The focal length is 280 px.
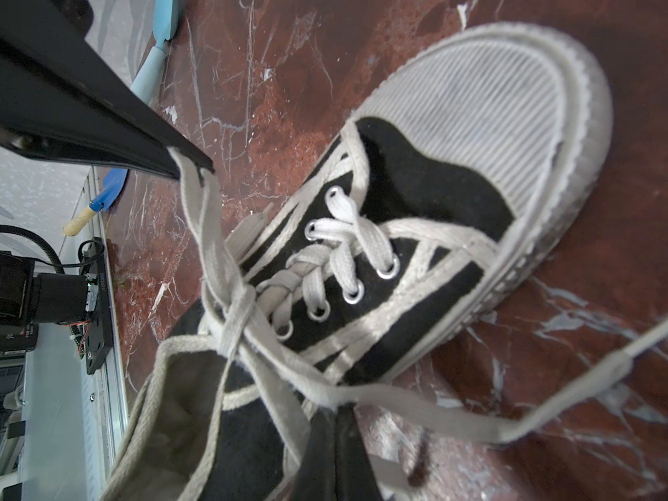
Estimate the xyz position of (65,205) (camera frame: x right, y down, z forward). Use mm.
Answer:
(-581, -91, 606)

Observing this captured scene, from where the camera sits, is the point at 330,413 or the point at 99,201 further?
the point at 99,201

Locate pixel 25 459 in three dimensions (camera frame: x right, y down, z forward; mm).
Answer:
(-632, 401, 567)

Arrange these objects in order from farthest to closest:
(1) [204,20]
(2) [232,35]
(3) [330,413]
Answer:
(1) [204,20] > (2) [232,35] > (3) [330,413]

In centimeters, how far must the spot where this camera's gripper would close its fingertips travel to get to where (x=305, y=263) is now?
5.1

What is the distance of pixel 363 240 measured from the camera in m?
0.097

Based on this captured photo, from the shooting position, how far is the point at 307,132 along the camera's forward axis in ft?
0.633

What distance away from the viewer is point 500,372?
0.107 metres

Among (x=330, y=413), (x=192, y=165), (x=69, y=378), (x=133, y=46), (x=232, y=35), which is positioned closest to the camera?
(x=330, y=413)

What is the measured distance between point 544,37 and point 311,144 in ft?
0.433

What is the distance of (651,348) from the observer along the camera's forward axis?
0.085m

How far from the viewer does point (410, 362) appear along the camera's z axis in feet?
0.314

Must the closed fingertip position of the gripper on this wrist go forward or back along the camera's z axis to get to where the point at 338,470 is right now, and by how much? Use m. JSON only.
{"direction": "back", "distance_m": 0.028}

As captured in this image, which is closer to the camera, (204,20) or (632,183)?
(632,183)

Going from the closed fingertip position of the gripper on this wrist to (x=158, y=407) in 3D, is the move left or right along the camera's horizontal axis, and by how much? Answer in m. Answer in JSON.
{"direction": "left", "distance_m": 0.078}

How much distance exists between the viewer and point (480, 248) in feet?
0.269

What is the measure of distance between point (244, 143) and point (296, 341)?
0.189 meters

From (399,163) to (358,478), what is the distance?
9.0cm

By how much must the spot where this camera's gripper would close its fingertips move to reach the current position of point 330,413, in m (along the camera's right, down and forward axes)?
(0.001, -0.005, -0.010)

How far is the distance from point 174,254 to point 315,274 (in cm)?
24.0

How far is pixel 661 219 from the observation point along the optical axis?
0.088 meters

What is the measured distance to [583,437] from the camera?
0.091 m

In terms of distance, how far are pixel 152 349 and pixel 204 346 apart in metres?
0.231

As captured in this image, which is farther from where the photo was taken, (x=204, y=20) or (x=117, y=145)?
(x=204, y=20)

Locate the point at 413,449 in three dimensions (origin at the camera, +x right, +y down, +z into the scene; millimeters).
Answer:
(34, 81, 122)

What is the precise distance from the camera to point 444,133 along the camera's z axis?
0.311 ft
